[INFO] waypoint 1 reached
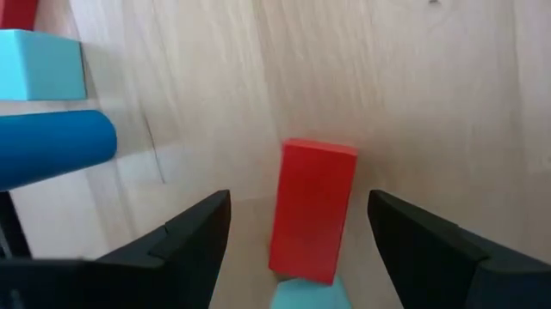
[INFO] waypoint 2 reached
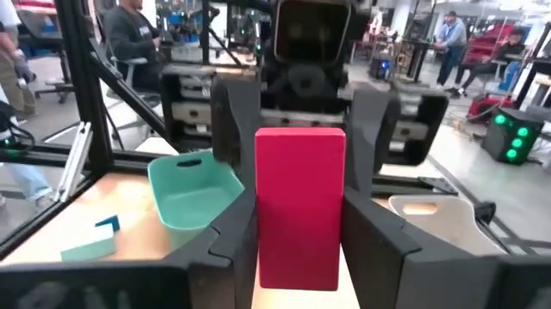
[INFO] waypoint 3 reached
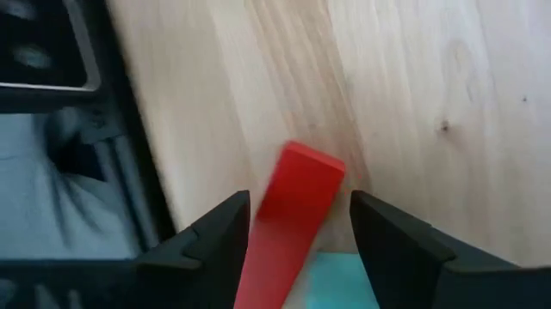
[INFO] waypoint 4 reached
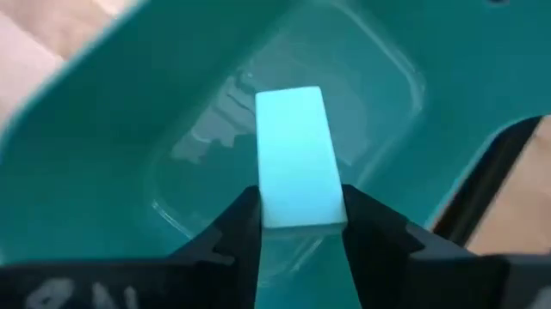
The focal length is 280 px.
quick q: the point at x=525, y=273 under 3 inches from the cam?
Yes.
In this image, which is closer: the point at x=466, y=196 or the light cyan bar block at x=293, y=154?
light cyan bar block at x=293, y=154
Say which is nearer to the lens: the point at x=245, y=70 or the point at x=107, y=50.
point at x=107, y=50
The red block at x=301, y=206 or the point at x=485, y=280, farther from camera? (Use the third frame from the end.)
red block at x=301, y=206
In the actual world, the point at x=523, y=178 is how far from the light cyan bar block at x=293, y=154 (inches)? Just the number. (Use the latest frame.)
11.6
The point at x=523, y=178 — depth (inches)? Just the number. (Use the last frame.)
10.8
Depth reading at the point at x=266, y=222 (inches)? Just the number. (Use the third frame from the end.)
3.7
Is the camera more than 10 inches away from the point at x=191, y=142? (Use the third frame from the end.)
No.
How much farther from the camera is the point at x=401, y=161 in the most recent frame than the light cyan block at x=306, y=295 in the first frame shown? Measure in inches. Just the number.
3.5
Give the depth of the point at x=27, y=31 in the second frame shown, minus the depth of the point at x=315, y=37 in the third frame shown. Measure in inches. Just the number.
117.3
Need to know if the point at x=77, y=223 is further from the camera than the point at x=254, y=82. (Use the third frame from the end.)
Yes.
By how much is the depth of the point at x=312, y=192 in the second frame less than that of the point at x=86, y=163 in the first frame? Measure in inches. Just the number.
1.8
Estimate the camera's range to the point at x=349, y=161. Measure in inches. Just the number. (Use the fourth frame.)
9.0
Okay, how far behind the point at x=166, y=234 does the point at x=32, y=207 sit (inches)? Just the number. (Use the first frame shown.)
4.2
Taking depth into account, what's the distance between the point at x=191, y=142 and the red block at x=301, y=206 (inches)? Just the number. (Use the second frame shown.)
5.2
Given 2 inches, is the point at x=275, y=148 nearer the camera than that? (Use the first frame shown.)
No.
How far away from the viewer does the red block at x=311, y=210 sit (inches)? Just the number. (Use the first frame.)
4.6
